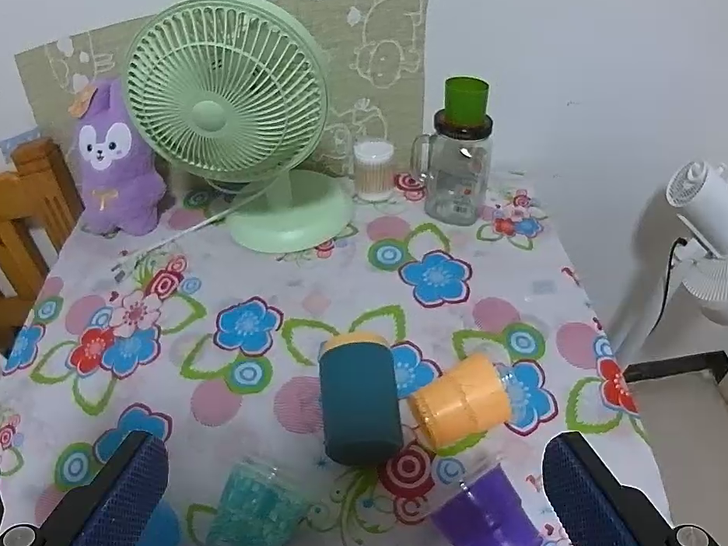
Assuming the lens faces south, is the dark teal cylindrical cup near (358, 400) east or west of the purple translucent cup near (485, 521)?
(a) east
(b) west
a
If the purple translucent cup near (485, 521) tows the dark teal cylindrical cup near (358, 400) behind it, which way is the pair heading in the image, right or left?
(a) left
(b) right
b
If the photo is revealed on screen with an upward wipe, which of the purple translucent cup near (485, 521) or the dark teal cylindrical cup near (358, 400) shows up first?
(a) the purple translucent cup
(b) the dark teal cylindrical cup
a
